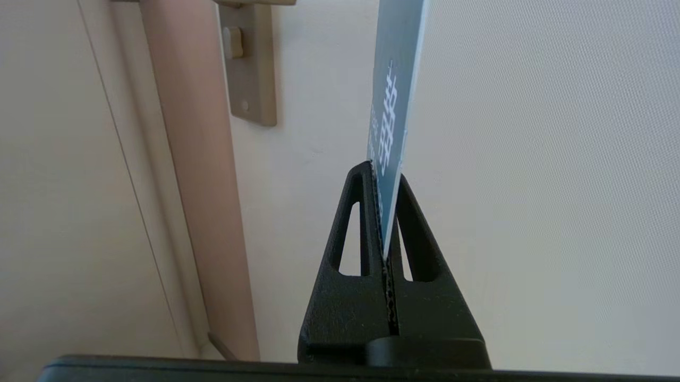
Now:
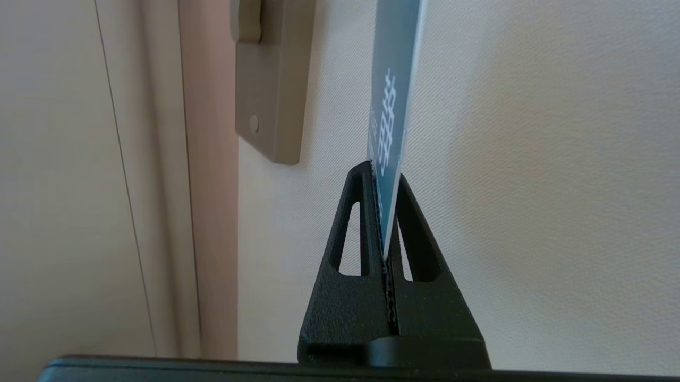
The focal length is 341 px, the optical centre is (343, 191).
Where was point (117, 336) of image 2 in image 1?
[144, 321]
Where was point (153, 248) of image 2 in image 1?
[161, 240]
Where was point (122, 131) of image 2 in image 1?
[122, 146]
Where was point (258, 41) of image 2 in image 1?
[241, 56]
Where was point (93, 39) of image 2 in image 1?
[92, 77]
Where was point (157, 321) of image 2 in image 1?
[174, 305]
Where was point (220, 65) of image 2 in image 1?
[201, 78]
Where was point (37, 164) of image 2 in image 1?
[63, 183]
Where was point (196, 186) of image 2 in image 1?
[186, 181]
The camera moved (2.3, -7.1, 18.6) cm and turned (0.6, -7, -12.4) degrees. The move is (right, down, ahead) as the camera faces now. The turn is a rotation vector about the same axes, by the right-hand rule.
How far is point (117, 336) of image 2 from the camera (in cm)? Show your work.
Match in image 1: (144, 321)
Lens distortion: small
With the camera's turn undone = (144, 321) rotated by (-0.6, 7, 12.4) degrees = (174, 278)
Parallax in y = 278 - 336 = -58 px
Pixels from centre = 278 - 191 = 87 px
Depth = (focal length * move down - pixels from centre * move ahead) / parallax = (341 * (-7.1) - 87 * 18.6) / (-58) = (-2421.1 - 1618.2) / (-58) = -4039.3 / (-58) = 69.6 cm
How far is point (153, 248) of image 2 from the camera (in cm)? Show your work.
Match in image 1: (161, 240)
Lens distortion: small
With the camera's turn undone = (161, 240) rotated by (-0.6, 7, 12.4) degrees = (205, 207)
Parallax in x = 205 - 153 = 52 px
Pixels from centre = 205 - 343 = -138 px
Depth = (focal length * move right - pixels from centre * move ahead) / parallax = (341 * 2.3 - (-138) * 18.6) / 52 = (784.3 - (-2566.8)) / 52 = 3351.1 / 52 = 64.4 cm
